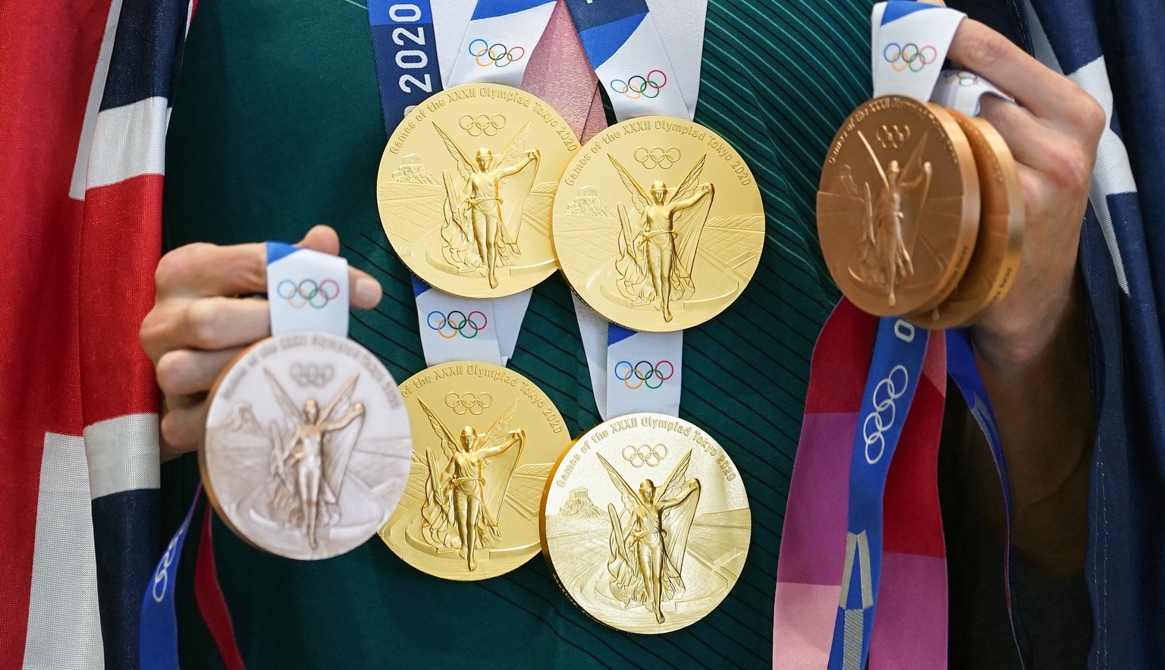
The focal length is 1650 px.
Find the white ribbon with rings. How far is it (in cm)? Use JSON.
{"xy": [306, 290], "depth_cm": 63.4}
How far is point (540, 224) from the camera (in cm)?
74.6
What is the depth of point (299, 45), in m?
0.748
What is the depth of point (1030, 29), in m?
0.767
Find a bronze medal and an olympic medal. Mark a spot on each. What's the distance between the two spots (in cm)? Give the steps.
Bronze medal: at (899, 206), depth ≈ 65.4 cm
Olympic medal: at (306, 445), depth ≈ 62.4 cm
Gap across the image ≈ 24.9 cm
Depth gap = 65.4 − 62.4 = 3.0 cm
Distance = √(gap across the image² + depth gap²) = √(24.9² + 3.0²) = 25.1 cm
